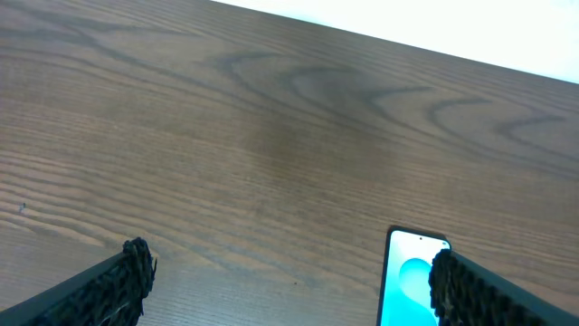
> How far left or right should I steer the arm to line up with the phone at (412, 244) (millimeters)?
Probably 142 millimeters right.
> Moving forward 320 millimeters along where it's aimed, does the hand stay short of the phone at (412, 244)?
Nope.
